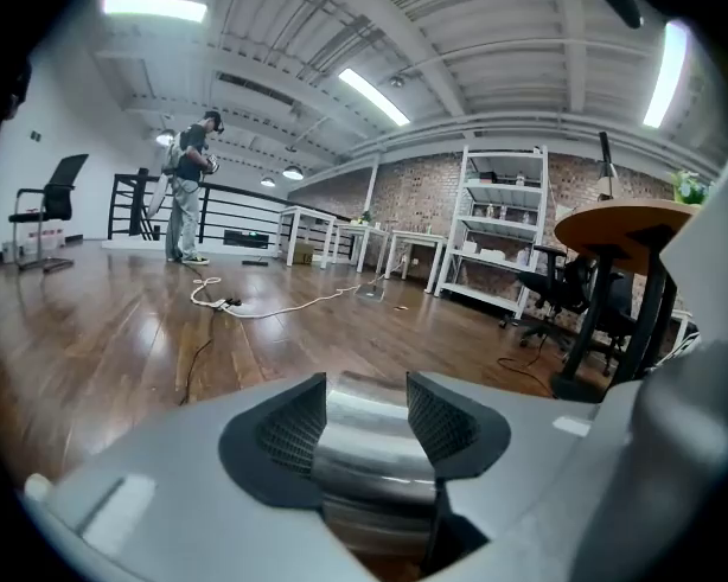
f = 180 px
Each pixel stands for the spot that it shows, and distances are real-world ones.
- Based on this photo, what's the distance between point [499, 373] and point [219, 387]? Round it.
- around 1.0 m
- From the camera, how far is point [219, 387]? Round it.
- around 0.4 m
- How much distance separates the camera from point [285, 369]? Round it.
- around 0.5 m
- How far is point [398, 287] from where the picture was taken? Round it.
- around 2.2 m
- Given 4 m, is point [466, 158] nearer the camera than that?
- yes
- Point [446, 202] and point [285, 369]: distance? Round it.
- around 3.2 m
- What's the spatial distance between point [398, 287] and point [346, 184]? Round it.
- around 3.7 m
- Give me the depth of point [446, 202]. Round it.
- around 2.6 m
